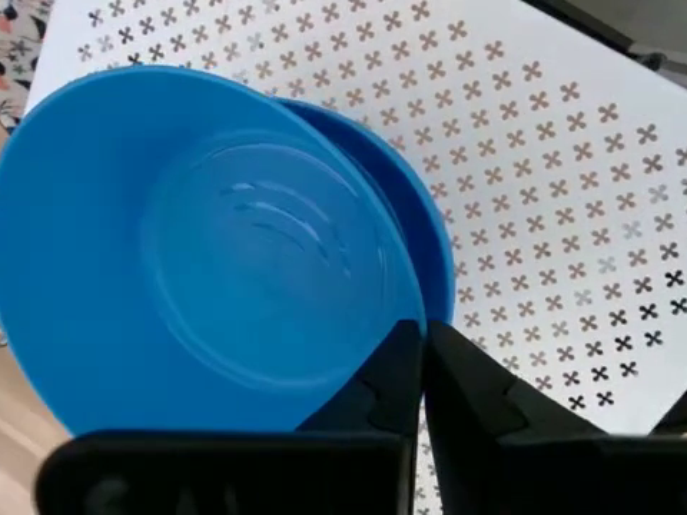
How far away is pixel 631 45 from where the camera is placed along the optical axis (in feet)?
0.948

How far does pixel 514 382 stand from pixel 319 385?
96 millimetres

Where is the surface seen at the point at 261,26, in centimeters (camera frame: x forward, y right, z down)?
(19.7, -3.4, -9.6)

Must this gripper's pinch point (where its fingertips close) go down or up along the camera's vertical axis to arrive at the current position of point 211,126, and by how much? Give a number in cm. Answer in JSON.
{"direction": "up", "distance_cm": 5.9}

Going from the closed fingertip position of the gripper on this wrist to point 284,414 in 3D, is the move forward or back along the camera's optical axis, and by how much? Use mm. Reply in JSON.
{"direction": "forward", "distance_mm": 46}

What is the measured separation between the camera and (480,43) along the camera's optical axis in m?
0.173

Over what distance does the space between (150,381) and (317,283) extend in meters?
0.065

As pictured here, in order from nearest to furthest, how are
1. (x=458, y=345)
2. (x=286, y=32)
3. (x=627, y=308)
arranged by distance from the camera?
1. (x=458, y=345)
2. (x=627, y=308)
3. (x=286, y=32)

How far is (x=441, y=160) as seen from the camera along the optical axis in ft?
0.606

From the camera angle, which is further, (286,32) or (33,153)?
(286,32)

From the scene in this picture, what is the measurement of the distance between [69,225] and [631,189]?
0.194 metres

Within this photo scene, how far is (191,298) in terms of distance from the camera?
0.543ft

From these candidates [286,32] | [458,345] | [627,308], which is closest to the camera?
[458,345]

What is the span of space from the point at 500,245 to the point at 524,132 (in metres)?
0.045

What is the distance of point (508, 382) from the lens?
0.071 meters

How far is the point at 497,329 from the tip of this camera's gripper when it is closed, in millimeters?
94

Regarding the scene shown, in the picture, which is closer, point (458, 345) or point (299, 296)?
point (458, 345)

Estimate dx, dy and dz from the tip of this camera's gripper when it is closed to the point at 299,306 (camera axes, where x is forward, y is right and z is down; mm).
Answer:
(47, -32, -4)

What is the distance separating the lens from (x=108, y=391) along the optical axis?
15.1 cm

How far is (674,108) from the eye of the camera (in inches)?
6.23

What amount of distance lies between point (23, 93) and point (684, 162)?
44.0 cm

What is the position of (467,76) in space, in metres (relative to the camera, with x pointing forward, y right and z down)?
(0.177, 0.048, -0.070)

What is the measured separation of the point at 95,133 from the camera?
0.431 ft

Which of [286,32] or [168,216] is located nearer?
[168,216]

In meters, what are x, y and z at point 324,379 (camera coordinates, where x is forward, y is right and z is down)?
(0.156, -0.006, 0.041)

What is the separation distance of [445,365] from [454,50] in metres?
0.141

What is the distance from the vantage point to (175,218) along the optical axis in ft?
0.524
